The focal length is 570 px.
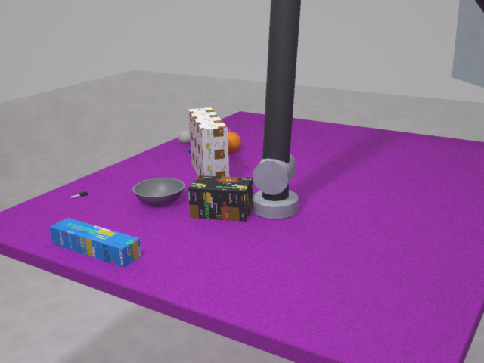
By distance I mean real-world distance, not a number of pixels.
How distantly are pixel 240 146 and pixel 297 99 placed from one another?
4049mm

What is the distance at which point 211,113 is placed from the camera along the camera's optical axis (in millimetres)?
1436

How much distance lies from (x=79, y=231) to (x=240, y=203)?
12.70 inches

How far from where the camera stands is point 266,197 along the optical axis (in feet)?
3.949

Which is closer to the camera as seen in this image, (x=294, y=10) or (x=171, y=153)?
(x=294, y=10)

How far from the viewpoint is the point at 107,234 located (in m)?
1.066

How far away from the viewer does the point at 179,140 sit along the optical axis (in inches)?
66.56

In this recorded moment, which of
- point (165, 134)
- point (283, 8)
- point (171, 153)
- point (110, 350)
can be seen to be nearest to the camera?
point (283, 8)

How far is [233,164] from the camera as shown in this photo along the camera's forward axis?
152.5cm

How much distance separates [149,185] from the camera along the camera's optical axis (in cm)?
132.6

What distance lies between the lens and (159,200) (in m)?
1.237

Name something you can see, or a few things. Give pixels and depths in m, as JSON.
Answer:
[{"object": "box", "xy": [96, 242], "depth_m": 1.042}]

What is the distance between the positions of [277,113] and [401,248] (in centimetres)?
35.0

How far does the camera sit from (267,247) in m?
1.080

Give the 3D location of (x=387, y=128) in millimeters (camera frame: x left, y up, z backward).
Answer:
(-1163, 420, -4576)

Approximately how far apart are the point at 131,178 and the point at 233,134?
31.3 cm

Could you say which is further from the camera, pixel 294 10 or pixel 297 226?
pixel 297 226

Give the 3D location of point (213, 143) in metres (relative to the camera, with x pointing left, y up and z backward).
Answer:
(0.065, 0.088, -1.317)
